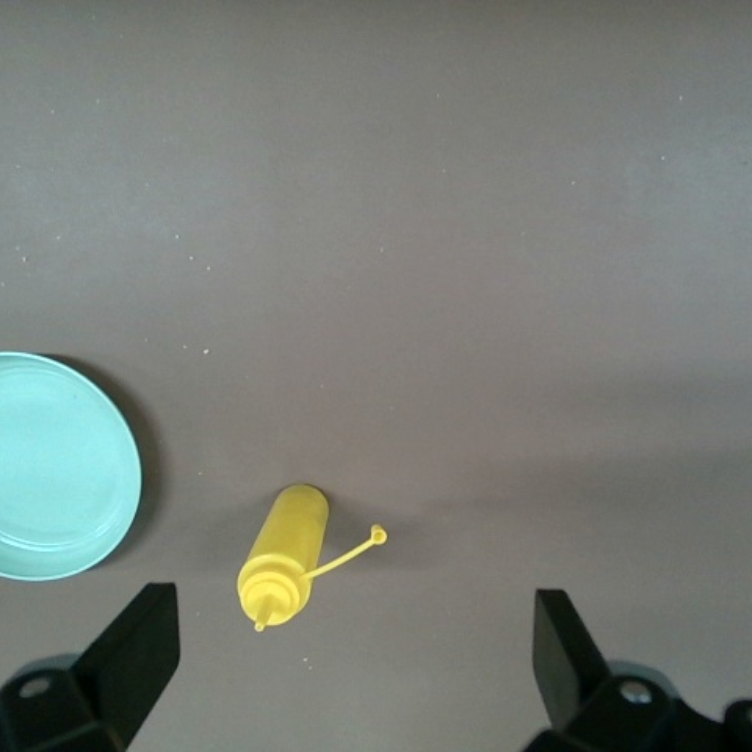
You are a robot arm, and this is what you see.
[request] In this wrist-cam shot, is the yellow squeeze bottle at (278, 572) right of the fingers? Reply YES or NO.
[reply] NO
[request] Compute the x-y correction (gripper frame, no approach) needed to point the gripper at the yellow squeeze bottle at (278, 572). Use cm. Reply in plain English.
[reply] The sideways and vertical offset from the gripper's axis to the yellow squeeze bottle at (278, 572) is 6.5cm to the left and 8.6cm down.
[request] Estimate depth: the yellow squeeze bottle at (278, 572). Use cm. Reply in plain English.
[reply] The estimated depth of the yellow squeeze bottle at (278, 572) from the camera is 38.0cm.
